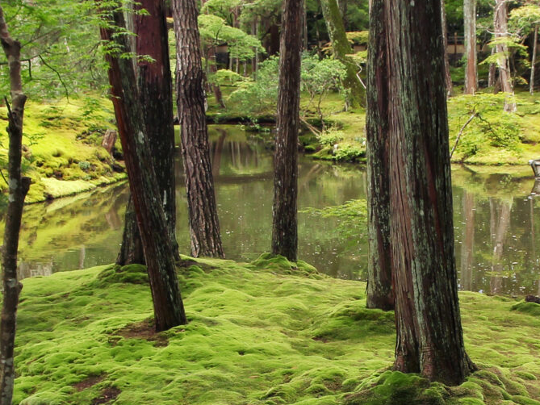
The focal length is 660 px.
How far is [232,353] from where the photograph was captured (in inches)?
231

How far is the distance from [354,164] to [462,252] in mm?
13039

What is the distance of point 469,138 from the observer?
16.8 metres

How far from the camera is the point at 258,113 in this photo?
3143 cm

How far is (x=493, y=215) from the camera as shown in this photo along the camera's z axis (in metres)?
16.7

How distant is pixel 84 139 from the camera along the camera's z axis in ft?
80.6

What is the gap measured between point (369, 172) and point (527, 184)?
53.9 ft

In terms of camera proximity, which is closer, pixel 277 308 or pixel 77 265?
pixel 277 308

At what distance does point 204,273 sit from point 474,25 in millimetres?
22119

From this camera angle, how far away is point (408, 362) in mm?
4648

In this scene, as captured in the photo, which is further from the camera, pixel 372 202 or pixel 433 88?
pixel 372 202

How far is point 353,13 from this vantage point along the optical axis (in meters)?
37.4

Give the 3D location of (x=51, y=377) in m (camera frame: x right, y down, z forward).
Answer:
(-1.84, 1.47, 5.65)

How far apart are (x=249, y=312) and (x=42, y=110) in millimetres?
3020

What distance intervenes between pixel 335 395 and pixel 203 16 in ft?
87.4

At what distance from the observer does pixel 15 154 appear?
3.82m

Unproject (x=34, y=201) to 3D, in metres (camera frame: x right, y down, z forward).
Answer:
(-6.88, -0.03, 19.75)

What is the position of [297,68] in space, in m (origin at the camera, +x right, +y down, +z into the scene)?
(0.40, -1.94, 9.53)

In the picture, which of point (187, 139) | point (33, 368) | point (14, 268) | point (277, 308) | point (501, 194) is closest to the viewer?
point (14, 268)

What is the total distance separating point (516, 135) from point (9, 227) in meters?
19.0

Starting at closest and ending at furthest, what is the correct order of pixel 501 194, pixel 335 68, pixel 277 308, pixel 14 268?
pixel 14 268 → pixel 277 308 → pixel 501 194 → pixel 335 68

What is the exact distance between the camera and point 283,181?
9612 mm

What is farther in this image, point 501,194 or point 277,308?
point 501,194
